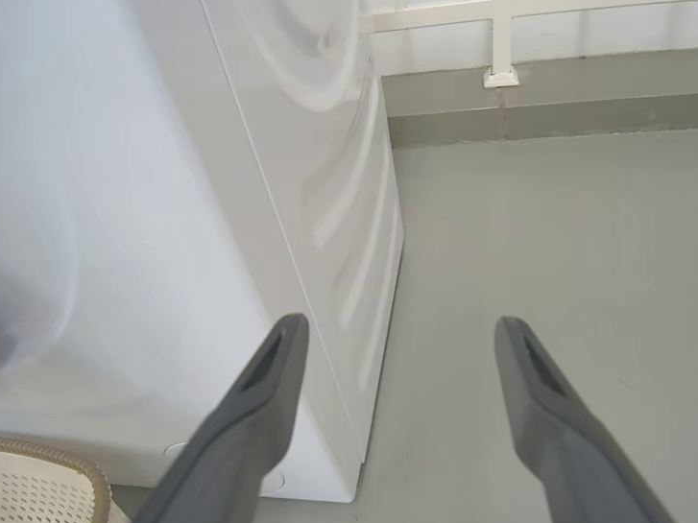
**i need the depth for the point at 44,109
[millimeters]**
206 millimeters

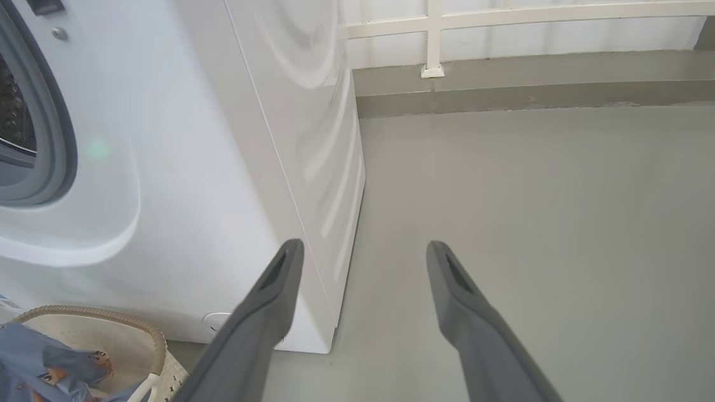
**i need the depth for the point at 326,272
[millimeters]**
393 millimeters

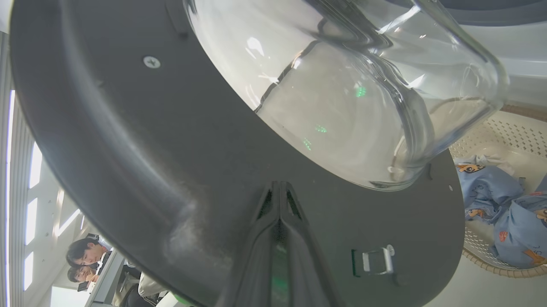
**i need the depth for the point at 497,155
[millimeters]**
401 millimeters

